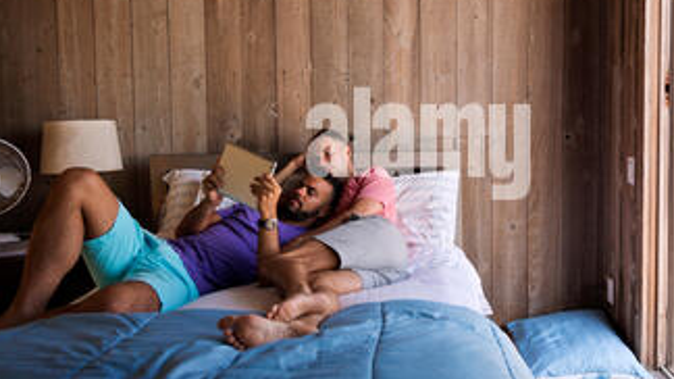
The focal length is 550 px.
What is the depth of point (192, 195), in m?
2.223
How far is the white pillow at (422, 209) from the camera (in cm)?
220.3
